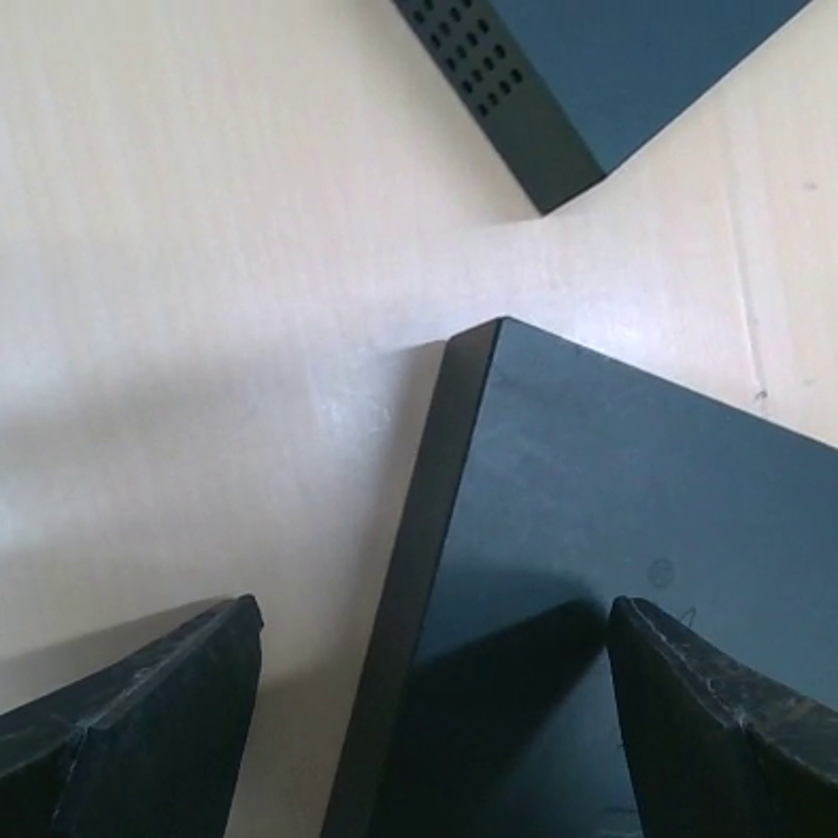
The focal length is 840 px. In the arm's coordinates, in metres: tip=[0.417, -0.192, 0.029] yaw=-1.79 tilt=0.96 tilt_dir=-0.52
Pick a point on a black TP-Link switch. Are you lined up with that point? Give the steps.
Black TP-Link switch: at (571, 84)
Going straight down, the gripper lands at: (432, 612)
Gap right in the image ≈ 0.021 m
Gap up in the image ≈ 0.093 m
Image right, in the arm's axes = (cos(yaw), sin(yaw)) = (cos(-1.79), sin(-1.79)) = (-0.217, -0.976)
Image up, in the arm's axes = (-sin(yaw), cos(yaw)) = (0.976, -0.217)
Move = gap right · image right + gap up · image up = 0.021 · (-0.217, -0.976) + 0.093 · (0.976, -0.217) = (0.086, -0.041) m
Target = tip + move = (0.417, -0.192) + (0.086, -0.041) = (0.503, -0.233) m
Distance to move = √(0.086² + (-0.041)²) = 0.095 m
Lined up (within 0.02 m)? 0.095 ≥ 0.02, so no
